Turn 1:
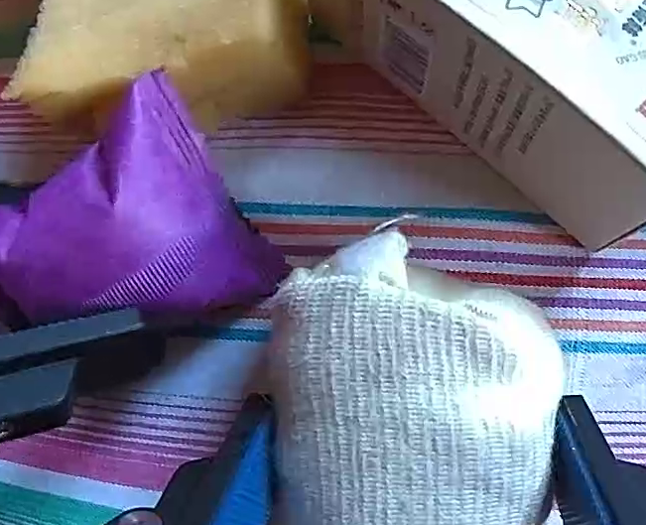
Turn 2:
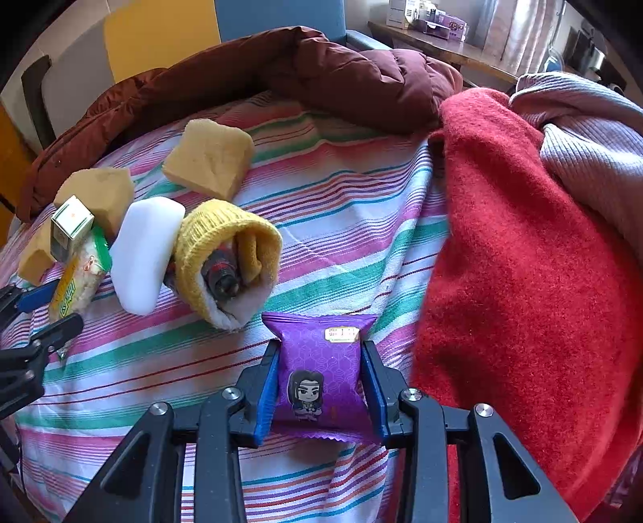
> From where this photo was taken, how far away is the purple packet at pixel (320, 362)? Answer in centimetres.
Maybe 10.2 cm.
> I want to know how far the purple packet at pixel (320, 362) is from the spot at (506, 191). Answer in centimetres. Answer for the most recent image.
That's roughly 14.2 cm.
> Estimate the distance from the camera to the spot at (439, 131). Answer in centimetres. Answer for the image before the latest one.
14.5 cm.
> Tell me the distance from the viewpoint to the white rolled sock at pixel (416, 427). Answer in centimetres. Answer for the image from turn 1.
Roughly 9.7 cm.
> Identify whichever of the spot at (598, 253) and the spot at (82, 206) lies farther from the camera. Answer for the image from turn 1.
My answer is the spot at (598, 253).
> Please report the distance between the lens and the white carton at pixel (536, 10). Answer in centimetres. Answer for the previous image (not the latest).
9.7 cm from the camera.
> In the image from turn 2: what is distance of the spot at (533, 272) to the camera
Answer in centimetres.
It's about 9.1 cm away.
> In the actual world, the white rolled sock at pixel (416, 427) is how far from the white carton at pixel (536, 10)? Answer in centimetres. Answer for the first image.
I'd say 7.5 cm.
